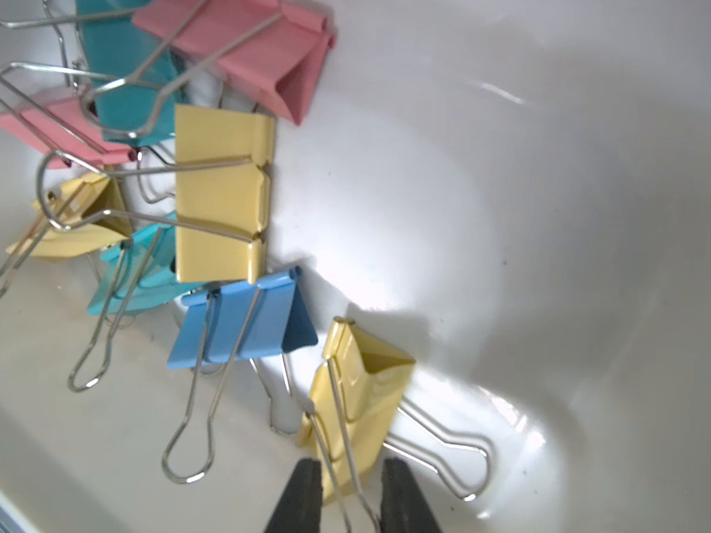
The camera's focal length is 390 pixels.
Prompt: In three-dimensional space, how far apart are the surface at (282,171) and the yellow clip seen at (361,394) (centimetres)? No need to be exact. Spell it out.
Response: seven centimetres

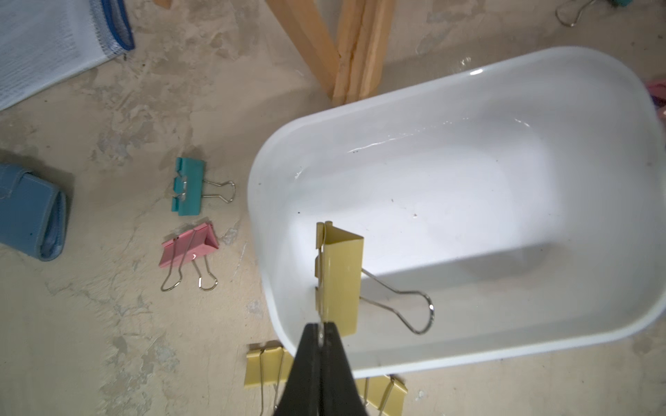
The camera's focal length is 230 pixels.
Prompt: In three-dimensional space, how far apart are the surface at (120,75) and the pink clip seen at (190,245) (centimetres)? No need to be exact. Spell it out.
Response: seventeen centimetres

